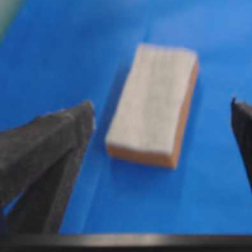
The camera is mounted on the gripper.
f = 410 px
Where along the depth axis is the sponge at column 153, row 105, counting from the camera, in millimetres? 334 millimetres
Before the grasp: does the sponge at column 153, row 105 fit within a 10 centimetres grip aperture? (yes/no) yes
